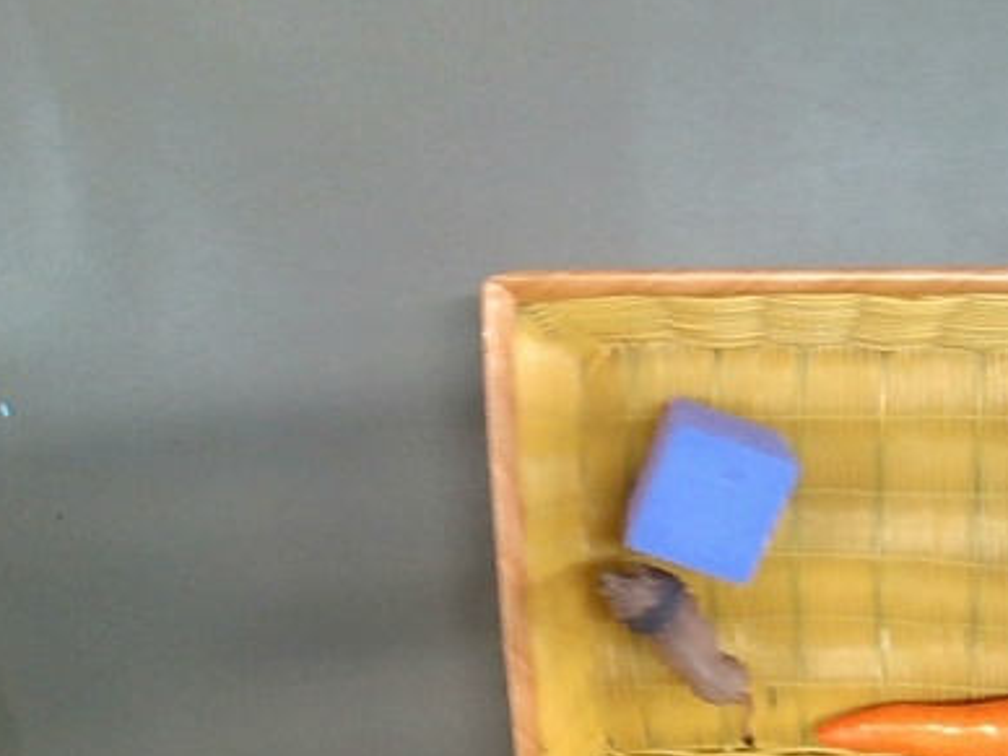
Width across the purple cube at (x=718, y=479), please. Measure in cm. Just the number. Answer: 6.4
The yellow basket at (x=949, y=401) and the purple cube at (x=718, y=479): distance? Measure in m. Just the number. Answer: 0.135
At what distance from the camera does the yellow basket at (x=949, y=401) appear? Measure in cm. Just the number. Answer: 49.9
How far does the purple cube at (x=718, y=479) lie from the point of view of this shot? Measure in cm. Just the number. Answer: 44.7
